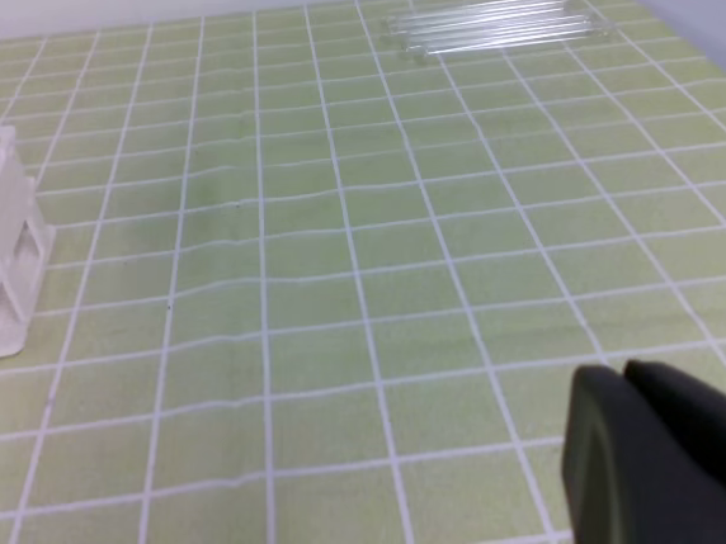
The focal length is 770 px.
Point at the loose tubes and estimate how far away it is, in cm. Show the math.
Pixel: (493, 23)
Opposite edges: (393, 37), (587, 14)
Size in pixels = sqrt((587 - 393)**2 + (37 - 14)**2) = 195 px
True size ~ 16.1 cm
Distance = focal length * true size / size in pixels = 770 * 16.1 / 195 = 63.6 cm
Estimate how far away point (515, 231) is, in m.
0.408
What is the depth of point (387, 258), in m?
0.399
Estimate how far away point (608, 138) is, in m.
0.477
